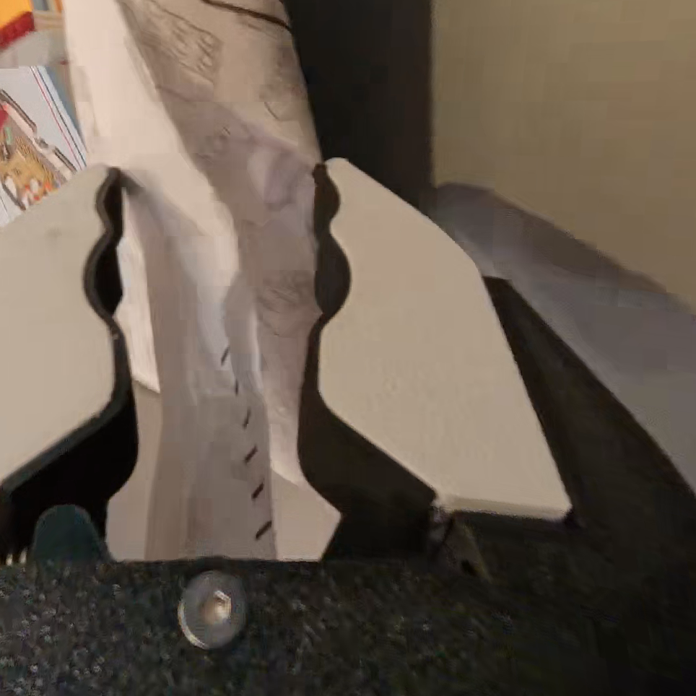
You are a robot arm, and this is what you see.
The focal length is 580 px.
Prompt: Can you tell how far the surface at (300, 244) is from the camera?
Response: 13.6cm.

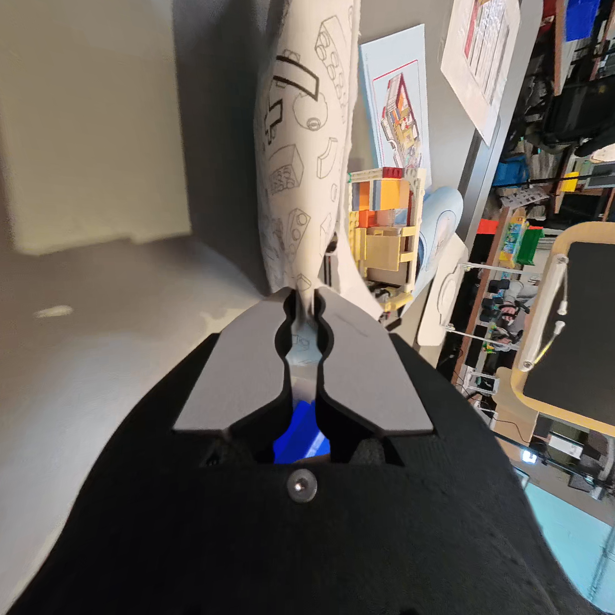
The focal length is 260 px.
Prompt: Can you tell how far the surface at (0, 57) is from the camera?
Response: 10.4cm.

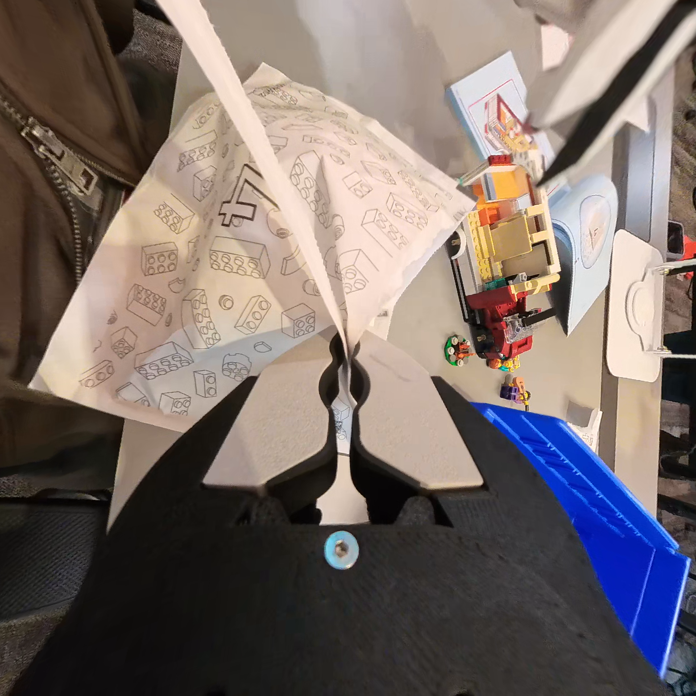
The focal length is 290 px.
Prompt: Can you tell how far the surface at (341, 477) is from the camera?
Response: 25.4cm.

